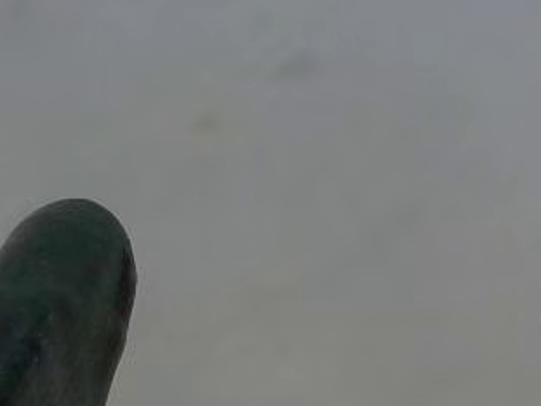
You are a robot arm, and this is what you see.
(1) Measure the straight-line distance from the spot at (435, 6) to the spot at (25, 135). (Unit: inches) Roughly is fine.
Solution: 12 inches
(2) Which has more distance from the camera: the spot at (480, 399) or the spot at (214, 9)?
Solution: the spot at (480, 399)
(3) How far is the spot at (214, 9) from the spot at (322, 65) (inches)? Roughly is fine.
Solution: 4 inches
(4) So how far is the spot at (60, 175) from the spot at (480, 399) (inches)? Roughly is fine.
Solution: 21 inches
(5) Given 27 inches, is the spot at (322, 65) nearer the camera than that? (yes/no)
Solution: yes
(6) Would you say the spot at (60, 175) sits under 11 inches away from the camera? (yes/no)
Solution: no
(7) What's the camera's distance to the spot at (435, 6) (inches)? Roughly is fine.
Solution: 20 inches
